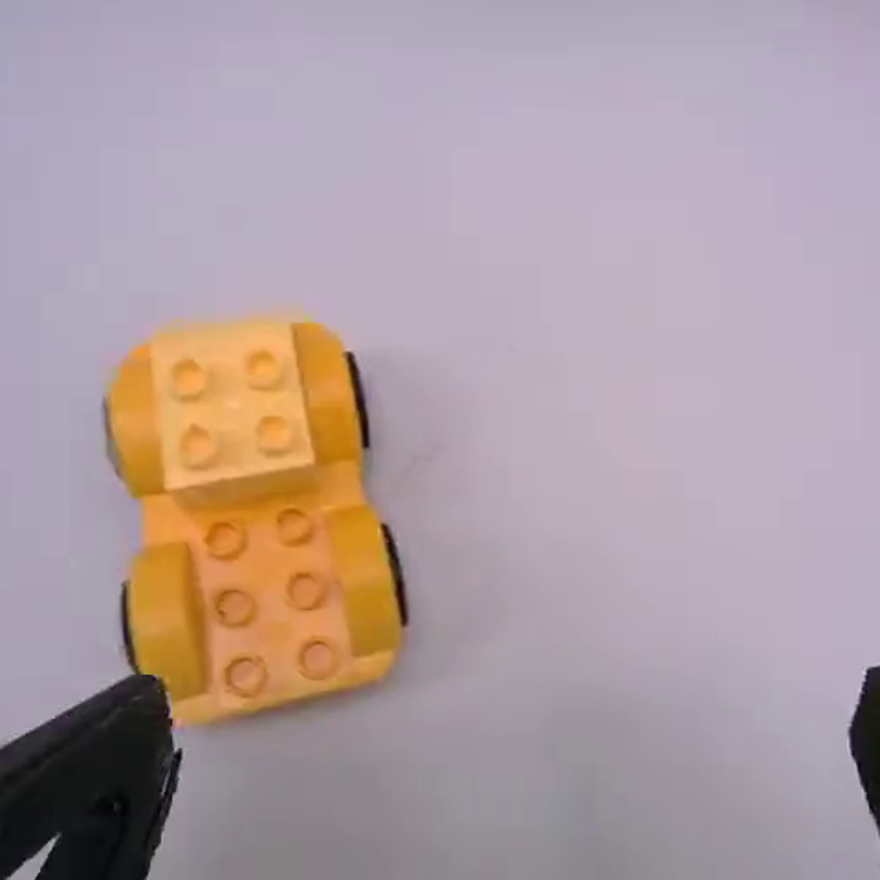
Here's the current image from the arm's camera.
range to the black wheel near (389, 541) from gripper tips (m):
0.085
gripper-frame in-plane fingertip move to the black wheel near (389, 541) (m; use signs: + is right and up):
-0.030, -0.023
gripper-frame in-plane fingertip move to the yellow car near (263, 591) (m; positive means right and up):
-0.058, -0.029
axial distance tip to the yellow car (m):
0.063
